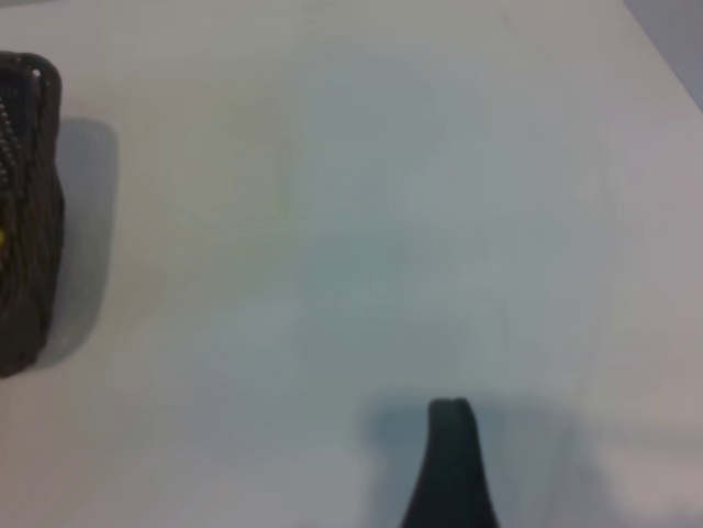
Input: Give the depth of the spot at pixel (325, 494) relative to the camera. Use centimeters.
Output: 29.8 centimeters
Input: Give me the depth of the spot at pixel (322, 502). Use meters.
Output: 0.296 meters
